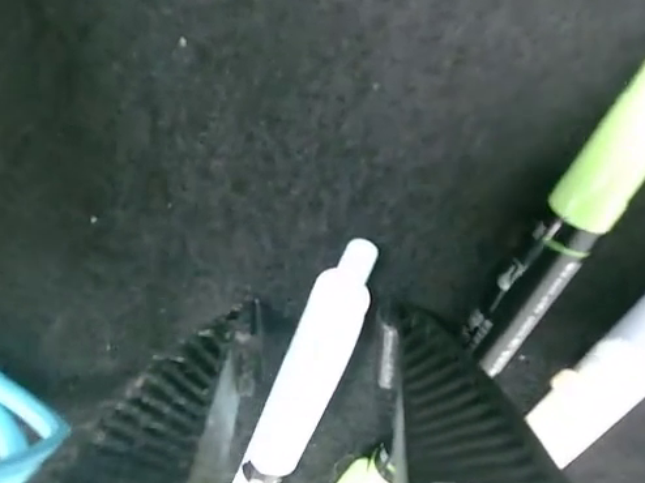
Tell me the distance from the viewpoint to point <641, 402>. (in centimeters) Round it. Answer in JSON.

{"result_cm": 13}

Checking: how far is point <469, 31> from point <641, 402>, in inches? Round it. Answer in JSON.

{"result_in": 4}

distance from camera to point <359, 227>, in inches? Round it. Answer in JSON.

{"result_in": 5}

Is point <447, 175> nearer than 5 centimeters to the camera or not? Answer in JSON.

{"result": false}

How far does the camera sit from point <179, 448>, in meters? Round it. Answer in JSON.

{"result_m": 0.09}

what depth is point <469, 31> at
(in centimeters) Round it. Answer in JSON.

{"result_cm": 10}

